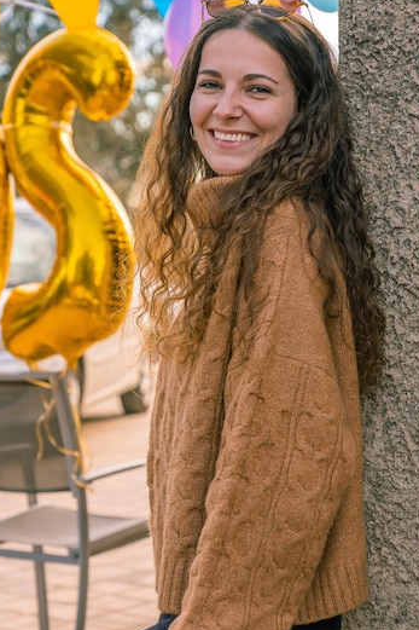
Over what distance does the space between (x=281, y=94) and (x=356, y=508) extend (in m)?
0.73

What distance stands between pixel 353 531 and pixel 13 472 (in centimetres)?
240

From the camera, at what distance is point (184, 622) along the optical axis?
166 centimetres

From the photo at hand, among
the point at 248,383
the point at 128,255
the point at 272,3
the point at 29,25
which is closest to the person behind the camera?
the point at 248,383

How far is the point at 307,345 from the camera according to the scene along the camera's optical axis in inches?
65.9

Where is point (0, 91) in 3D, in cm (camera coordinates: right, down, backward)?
(-350, -374, -1789)

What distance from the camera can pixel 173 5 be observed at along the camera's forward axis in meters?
3.84

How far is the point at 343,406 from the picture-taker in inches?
68.7

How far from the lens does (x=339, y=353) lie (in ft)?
5.80

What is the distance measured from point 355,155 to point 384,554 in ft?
2.32

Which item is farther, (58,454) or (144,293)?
(58,454)

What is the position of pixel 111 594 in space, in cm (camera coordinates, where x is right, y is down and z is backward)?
(-43, 122, -467)

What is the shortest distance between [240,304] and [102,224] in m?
2.06

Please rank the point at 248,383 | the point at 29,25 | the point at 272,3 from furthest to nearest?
the point at 29,25 → the point at 272,3 → the point at 248,383

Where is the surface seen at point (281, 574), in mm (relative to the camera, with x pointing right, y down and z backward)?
(115, 410, -1686)

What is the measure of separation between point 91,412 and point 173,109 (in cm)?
806

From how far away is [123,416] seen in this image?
32.6 ft

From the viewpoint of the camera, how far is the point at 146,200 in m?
2.17

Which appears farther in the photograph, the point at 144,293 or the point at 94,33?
the point at 94,33

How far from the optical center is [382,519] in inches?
74.5

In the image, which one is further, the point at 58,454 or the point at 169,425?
the point at 58,454

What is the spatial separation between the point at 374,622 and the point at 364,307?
0.57 m

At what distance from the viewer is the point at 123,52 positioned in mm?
3770
